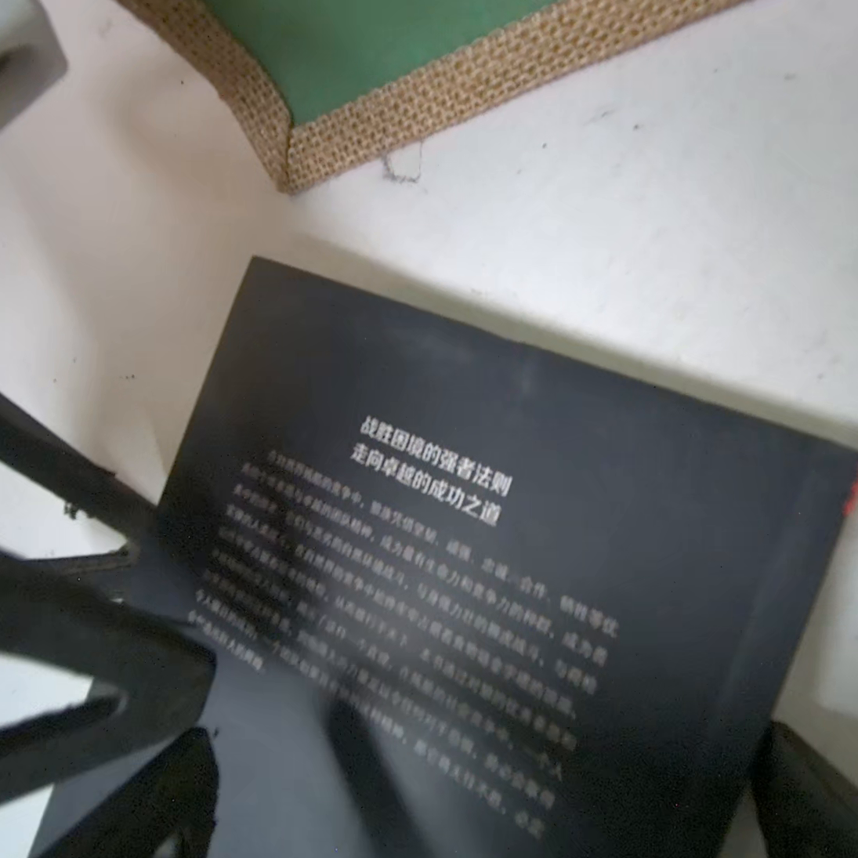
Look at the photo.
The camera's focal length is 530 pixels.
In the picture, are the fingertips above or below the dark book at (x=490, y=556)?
The fingertips appear below the dark book at (x=490, y=556) in the picture.
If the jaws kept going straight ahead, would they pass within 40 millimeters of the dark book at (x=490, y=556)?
Yes
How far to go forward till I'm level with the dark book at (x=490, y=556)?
That'd be 0.026 meters.
